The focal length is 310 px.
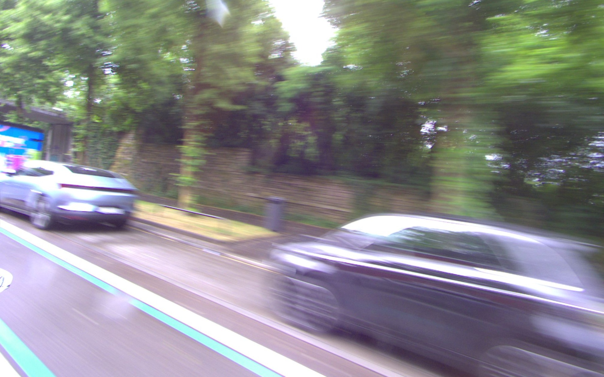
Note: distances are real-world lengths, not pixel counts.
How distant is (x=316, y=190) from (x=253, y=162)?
4292 millimetres

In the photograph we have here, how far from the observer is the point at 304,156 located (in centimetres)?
1539

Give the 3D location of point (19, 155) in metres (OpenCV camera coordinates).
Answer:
(-9.72, -1.38, 10.62)

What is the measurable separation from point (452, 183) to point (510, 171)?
21.4ft

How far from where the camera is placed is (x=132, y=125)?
69.8 ft

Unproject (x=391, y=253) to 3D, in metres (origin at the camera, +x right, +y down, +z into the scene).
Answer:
(0.97, 0.59, 3.39)

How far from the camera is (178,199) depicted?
1738 centimetres

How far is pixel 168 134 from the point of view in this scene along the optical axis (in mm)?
20604

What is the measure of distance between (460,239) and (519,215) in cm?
840

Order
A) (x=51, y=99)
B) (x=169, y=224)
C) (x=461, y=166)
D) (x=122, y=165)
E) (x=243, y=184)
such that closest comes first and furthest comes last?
1. (x=461, y=166)
2. (x=169, y=224)
3. (x=243, y=184)
4. (x=51, y=99)
5. (x=122, y=165)

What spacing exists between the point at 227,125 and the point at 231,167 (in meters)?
3.74

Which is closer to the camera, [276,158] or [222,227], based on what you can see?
[222,227]

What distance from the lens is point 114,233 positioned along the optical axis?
307 inches

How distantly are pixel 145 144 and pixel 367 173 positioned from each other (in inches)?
623

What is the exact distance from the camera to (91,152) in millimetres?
24873

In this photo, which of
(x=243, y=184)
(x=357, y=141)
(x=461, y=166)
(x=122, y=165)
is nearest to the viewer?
(x=461, y=166)

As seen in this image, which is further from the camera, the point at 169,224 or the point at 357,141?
the point at 357,141

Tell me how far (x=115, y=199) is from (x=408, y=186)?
944 cm

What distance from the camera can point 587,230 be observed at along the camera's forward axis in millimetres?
9515

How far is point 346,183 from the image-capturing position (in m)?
12.9

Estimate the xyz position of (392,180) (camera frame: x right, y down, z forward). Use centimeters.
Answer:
(357, -62, 1242)

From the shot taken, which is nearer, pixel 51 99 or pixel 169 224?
pixel 169 224

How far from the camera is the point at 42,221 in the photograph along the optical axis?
22.7ft
